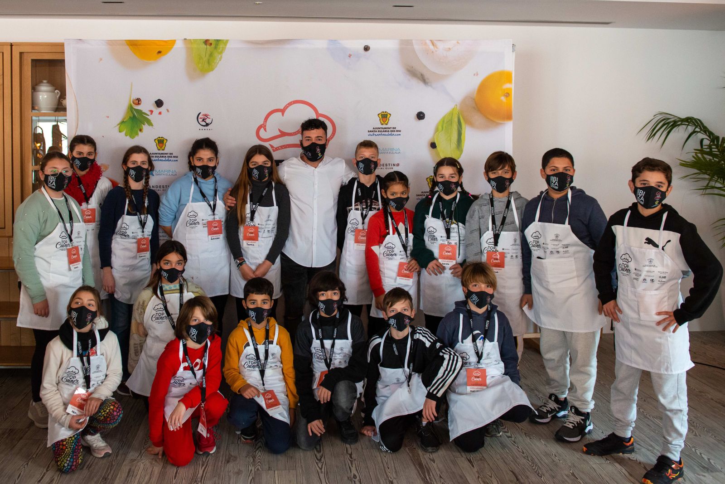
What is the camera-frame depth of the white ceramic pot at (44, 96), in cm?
403.5
